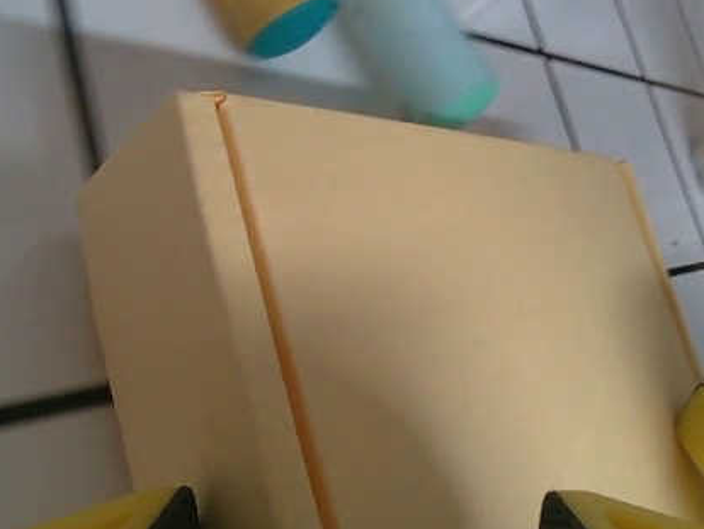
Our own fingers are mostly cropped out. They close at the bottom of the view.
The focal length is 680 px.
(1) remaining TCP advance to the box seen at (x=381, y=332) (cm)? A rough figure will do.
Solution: About 2 centimeters along the axis.
